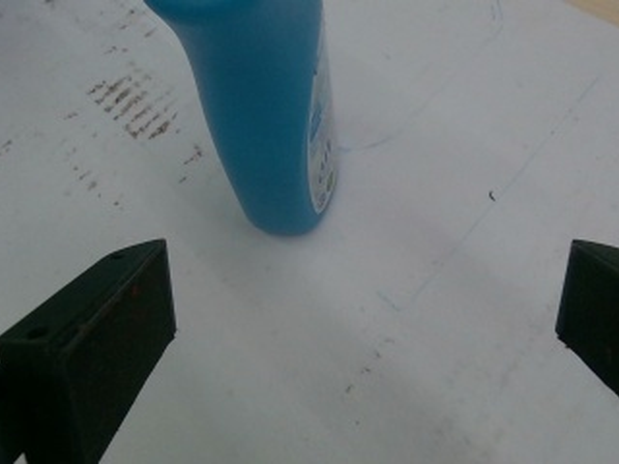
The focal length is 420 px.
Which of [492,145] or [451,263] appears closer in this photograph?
[451,263]

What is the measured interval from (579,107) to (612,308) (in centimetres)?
23.1

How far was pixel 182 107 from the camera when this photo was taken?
28.5 centimetres

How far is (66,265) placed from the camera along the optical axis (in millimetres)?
243

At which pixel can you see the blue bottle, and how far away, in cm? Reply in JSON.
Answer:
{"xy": [264, 116], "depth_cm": 15.3}

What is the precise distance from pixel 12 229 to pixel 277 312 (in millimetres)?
172

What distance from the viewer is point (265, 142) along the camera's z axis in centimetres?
16.3

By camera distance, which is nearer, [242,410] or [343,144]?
[242,410]

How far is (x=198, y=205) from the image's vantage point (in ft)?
0.824

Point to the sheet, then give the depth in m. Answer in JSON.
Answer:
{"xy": [457, 290], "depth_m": 0.214}

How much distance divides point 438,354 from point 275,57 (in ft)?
0.502

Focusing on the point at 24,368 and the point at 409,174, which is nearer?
the point at 24,368

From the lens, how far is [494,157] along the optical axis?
246mm

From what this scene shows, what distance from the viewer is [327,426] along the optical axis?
194 millimetres

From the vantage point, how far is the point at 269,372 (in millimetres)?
207

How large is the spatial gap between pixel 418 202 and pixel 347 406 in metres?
0.116

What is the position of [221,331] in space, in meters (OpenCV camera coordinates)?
(-0.045, 0.051, 0.218)

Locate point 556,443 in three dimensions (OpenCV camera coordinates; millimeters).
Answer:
(110, 94, 182)

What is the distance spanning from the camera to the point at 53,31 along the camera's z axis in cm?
33.1
